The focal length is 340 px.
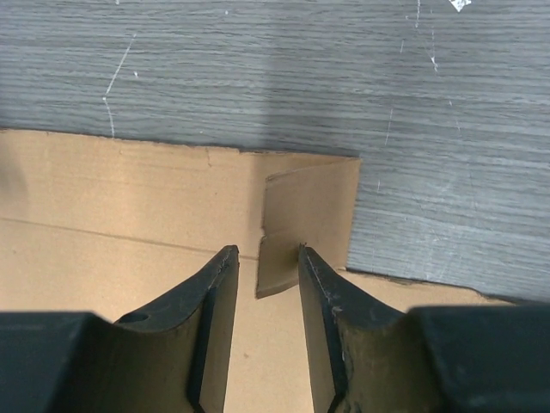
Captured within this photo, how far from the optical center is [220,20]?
6.26 inches

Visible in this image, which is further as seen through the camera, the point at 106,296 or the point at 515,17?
the point at 106,296

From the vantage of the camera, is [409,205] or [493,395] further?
[409,205]

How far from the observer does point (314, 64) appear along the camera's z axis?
155mm

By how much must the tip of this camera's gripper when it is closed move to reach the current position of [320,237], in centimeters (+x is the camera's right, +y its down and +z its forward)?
(2.6, -0.5, 1.2)

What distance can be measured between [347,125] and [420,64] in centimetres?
4.0

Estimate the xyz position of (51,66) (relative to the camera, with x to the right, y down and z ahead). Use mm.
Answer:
(-121, -79, 184)

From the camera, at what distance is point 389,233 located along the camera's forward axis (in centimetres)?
16.8

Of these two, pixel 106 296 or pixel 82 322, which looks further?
pixel 106 296

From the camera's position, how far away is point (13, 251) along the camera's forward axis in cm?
22.6

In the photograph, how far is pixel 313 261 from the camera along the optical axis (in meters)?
0.12

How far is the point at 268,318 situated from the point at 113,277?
10.2 cm

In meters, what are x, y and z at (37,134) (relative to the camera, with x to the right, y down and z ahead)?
(-0.138, -0.045, 0.198)

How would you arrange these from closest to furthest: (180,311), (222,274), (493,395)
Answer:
(493,395), (180,311), (222,274)

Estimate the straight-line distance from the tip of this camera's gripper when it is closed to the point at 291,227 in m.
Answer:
0.02

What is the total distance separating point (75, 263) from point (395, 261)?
196 millimetres

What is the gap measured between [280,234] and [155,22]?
0.12 m

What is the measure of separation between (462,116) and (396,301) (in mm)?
96

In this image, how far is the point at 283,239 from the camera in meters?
0.15

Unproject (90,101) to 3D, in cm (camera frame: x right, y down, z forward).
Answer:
(-9.9, -6.0, 18.4)

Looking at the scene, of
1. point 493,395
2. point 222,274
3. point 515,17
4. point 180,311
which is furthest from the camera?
point 515,17

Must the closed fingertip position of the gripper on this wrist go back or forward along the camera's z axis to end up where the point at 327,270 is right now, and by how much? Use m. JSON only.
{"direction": "back", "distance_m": 0.040}

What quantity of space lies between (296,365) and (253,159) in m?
0.12

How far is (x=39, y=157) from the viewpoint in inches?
7.92

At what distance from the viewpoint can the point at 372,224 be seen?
169 millimetres

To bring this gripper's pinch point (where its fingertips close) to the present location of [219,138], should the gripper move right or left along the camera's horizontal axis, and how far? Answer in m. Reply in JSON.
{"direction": "left", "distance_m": 0.024}

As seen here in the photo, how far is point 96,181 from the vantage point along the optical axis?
0.646 ft
